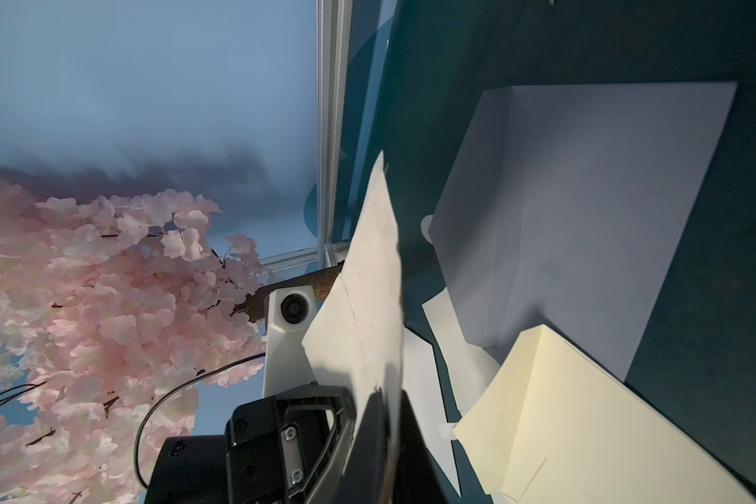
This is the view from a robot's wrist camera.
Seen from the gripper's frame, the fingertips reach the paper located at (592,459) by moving 6 in right, 5 in down and 2 in forward.
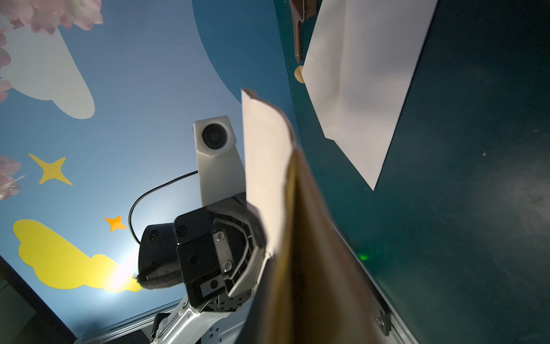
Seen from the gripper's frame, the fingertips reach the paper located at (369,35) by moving 4 in right, 4 in up and 6 in forward.
